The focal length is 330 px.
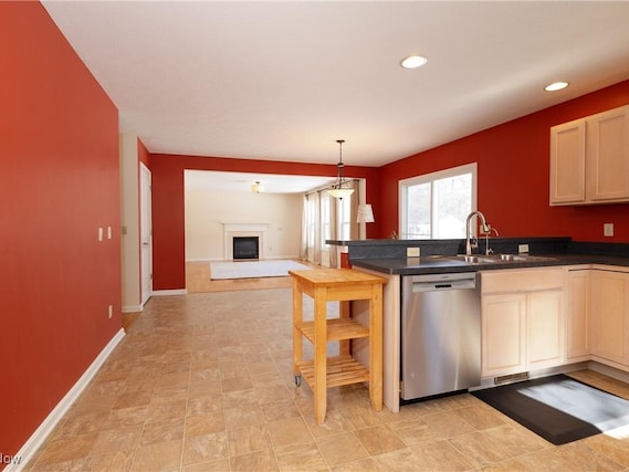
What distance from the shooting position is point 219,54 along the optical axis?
2525 mm

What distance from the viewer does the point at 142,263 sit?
192 inches

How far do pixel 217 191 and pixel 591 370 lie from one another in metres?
11.0

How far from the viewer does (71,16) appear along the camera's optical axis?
2.05 metres

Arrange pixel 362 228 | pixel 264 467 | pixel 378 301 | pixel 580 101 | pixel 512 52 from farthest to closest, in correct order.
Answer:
pixel 362 228 → pixel 580 101 → pixel 512 52 → pixel 378 301 → pixel 264 467

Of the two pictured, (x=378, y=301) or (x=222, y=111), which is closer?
(x=378, y=301)

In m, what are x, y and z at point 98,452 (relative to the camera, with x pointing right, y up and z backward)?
(-1.13, -1.14, -1.72)

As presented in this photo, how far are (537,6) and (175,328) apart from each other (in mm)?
4301

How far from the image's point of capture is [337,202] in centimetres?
855

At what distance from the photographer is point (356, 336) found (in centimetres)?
215

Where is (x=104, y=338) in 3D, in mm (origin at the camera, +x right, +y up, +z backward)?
(-1928, -943, -3005)

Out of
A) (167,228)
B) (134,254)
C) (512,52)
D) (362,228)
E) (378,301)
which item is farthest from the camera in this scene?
(362,228)

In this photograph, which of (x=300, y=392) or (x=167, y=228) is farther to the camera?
(x=167, y=228)

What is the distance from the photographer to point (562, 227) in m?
3.56

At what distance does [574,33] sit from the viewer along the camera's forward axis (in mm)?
2279

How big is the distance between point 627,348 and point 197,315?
4.39m

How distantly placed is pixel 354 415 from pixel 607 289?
2.21 meters

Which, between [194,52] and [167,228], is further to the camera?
[167,228]

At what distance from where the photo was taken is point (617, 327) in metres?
2.52

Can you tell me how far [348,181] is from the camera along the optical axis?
732 centimetres

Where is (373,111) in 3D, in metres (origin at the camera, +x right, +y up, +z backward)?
(0.68, 1.45, -3.81)

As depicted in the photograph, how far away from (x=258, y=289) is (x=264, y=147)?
2.64 meters

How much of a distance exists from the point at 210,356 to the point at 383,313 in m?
1.76
